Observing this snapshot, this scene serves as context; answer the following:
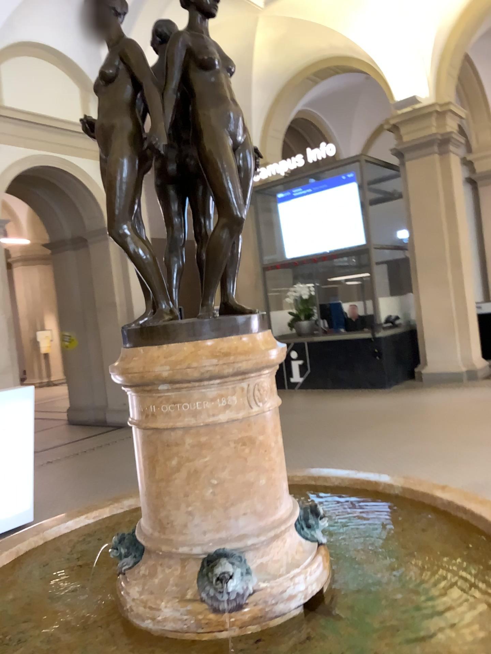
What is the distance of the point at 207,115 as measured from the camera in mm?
1511

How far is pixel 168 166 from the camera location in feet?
5.80

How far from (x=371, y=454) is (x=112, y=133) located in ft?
6.60

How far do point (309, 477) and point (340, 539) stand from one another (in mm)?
664

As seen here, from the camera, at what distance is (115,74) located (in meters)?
1.55

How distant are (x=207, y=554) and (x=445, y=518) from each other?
1.00 meters

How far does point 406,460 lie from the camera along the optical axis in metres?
2.60

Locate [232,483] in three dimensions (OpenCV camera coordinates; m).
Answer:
(-0.04, 0.43, 1.48)

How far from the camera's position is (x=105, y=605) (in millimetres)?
1748

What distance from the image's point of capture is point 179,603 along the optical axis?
142 centimetres

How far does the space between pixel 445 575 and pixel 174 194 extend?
58.7 inches

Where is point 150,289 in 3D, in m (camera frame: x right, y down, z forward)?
(-0.28, -0.11, 1.60)

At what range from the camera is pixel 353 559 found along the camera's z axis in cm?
175

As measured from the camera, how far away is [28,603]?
1.80 metres

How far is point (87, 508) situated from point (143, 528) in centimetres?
89

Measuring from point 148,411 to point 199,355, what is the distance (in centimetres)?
23

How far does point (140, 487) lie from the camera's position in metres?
1.56

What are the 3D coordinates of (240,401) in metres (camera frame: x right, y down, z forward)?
(-0.02, 0.21, 1.50)
